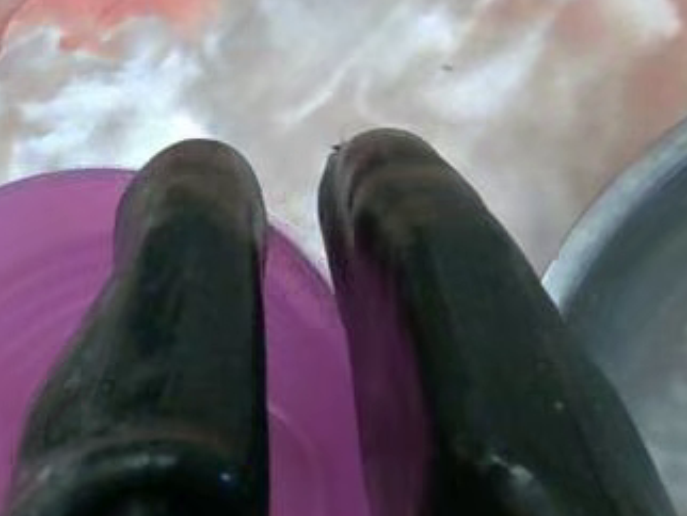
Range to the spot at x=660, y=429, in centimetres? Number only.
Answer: 18.2
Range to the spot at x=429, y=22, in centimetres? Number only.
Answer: 23.6
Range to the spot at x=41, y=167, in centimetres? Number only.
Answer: 22.2
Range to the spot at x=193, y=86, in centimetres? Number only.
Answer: 23.0
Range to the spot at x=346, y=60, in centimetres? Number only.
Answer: 23.2
